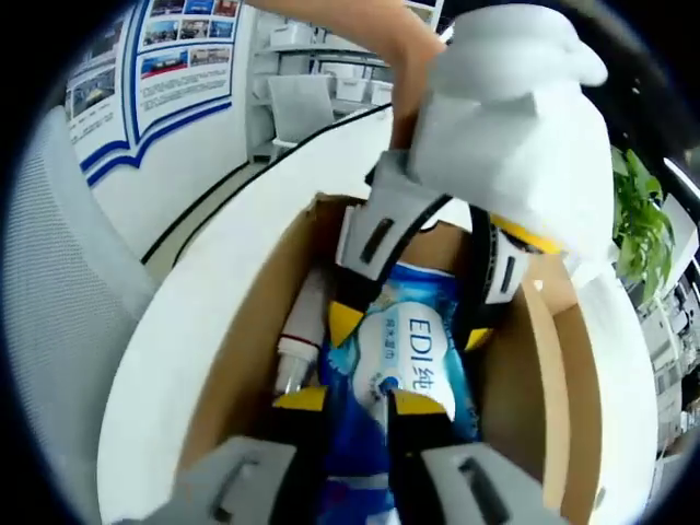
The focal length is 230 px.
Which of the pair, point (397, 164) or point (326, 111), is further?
point (326, 111)

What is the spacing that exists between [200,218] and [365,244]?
1783 millimetres

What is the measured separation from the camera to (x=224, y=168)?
63.25 inches

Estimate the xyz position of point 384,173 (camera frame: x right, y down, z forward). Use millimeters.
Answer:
(11, -50, 98)

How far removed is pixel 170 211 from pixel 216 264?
160.9cm

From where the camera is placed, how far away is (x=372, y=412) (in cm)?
12.2

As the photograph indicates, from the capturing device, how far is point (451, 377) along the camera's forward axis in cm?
14.4

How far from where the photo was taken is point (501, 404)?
109 millimetres

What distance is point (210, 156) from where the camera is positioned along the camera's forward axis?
1361 millimetres

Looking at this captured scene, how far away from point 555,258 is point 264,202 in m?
0.35

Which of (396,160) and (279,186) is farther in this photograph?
(279,186)

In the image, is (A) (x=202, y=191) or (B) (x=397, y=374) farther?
(A) (x=202, y=191)

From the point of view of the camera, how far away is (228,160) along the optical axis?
159.2 centimetres

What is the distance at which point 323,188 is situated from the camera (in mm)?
334

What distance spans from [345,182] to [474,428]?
0.37m

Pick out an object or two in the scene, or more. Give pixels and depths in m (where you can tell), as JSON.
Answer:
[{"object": "white table", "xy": [197, 284], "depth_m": 0.188}, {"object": "green plant", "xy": [645, 219]}, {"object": "grey mesh chair", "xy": [55, 284]}, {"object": "open cardboard shoe box", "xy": [241, 317], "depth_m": 0.094}, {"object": "white pump bottle", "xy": [295, 356], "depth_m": 0.138}]

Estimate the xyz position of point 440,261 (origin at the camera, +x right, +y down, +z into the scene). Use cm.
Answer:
(6.4, -1.5, 17.7)

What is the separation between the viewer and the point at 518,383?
0.10 m
